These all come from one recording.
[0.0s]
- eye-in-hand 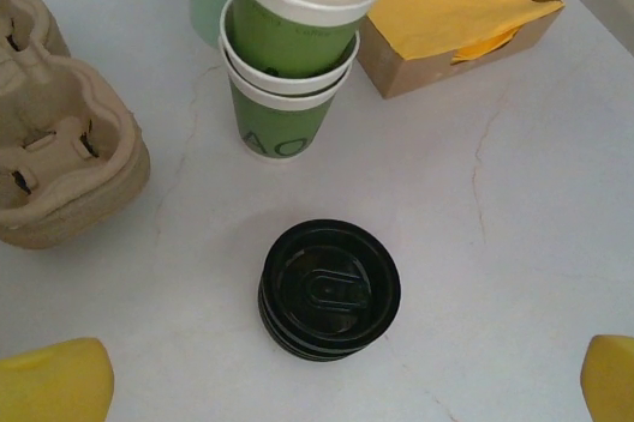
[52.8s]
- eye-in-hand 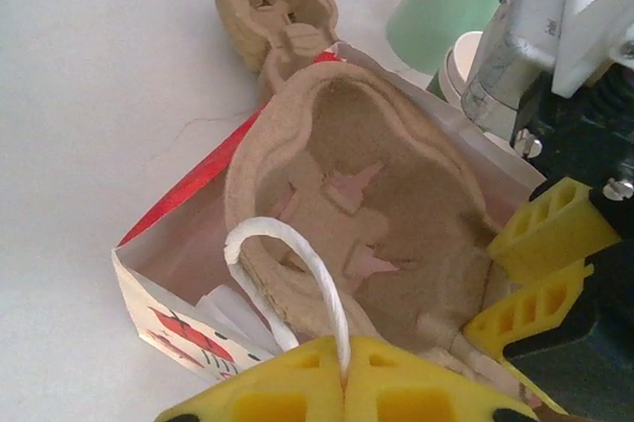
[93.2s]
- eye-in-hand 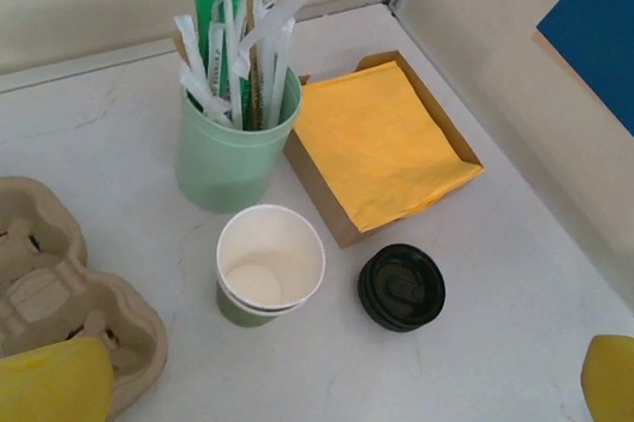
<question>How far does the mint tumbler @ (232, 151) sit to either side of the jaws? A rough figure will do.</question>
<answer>left by 4 inches</answer>
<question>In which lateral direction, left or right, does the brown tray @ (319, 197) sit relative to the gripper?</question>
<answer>left</answer>
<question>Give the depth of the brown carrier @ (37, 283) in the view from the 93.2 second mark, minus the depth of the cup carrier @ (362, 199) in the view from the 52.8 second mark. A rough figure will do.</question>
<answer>6 inches</answer>
